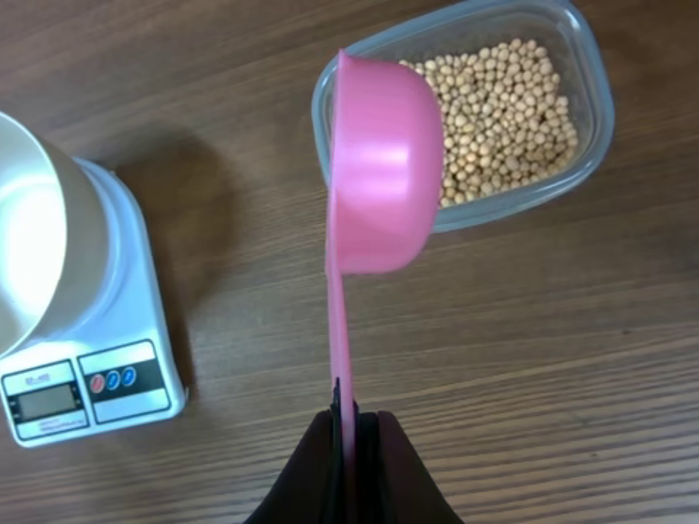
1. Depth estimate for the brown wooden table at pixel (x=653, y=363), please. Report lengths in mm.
299
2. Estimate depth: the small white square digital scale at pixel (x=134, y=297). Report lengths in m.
0.354
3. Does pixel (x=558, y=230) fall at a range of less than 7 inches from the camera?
nope
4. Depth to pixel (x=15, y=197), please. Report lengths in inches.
14.1
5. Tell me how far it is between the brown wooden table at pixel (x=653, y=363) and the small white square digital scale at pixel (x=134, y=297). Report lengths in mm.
362
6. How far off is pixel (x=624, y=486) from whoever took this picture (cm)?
29.9
